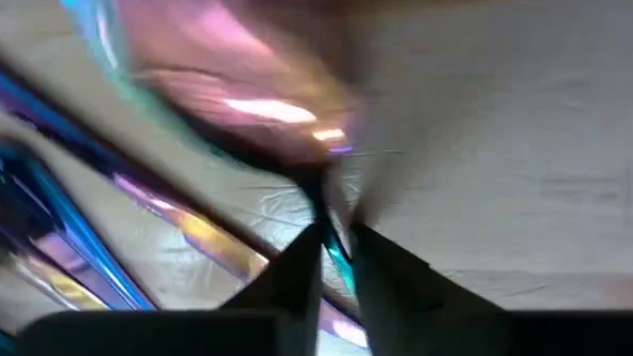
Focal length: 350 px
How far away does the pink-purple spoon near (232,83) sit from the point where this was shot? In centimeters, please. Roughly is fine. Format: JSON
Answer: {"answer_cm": 7}
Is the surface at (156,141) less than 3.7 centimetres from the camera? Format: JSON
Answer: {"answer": false}
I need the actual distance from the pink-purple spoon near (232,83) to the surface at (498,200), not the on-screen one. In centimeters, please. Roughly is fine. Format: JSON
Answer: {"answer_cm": 7}
